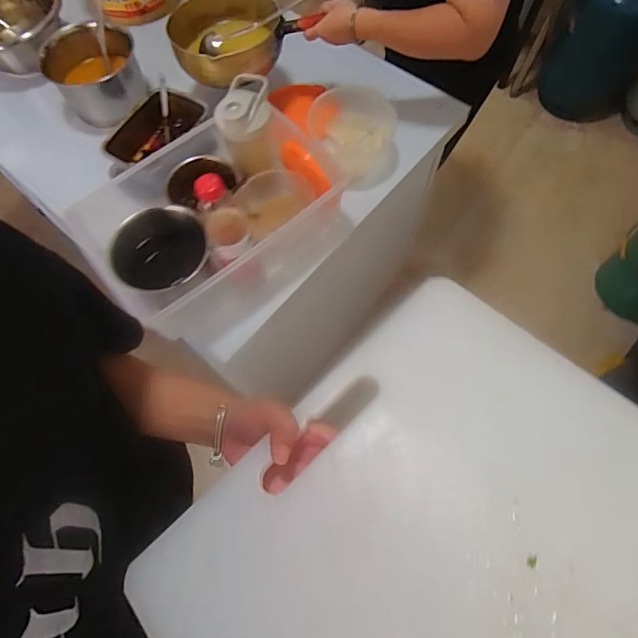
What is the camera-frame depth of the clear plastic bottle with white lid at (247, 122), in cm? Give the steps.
Edge pixels: (237, 76), (255, 175)
Physical size parallel to the image plane: about 16.6 cm
Size in the image = sqrt((255 - 237)^2 + (175 - 76)^2) = 101 px
Focal length: about 450 px
Distance from the camera = focal length * physical size / size in the image = 450 * 16.6 / 101 = 74.0 cm
